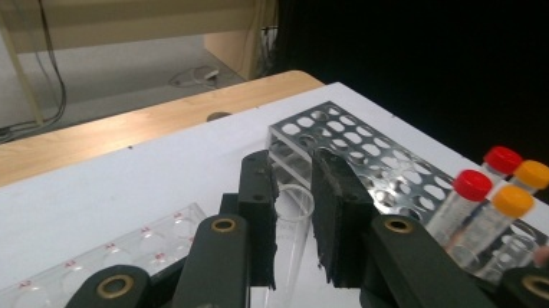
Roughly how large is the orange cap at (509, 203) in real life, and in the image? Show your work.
Real span ≈ 2.0 cm
Opposite edges: (502, 211), (523, 190)
Apparent span = √((523 - 502)² + (211 - 190)²) = 30 px
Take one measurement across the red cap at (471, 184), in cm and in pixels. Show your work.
Real span ≈ 1.9 cm
Opposite edges: (464, 196), (479, 173)
Apparent span = √((479 - 464)² + (196 - 173)²) = 27 px
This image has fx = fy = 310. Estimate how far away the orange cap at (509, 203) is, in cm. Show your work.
Depth = focal length × real span / apparent span = 310 × 2.0 / 30 = 20.7 cm
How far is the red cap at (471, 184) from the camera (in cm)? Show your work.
Depth = focal length × real span / apparent span = 310 × 1.9 / 27 = 21.8 cm
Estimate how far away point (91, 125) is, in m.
0.433
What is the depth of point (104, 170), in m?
0.348
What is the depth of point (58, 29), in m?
1.215
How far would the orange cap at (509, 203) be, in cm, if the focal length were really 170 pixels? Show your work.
Depth = focal length × real span / apparent span = 170 × 2.0 / 30 = 11.3 cm
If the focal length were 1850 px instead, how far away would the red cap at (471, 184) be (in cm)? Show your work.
Depth = focal length × real span / apparent span = 1850 × 1.9 / 27 = 130.2 cm
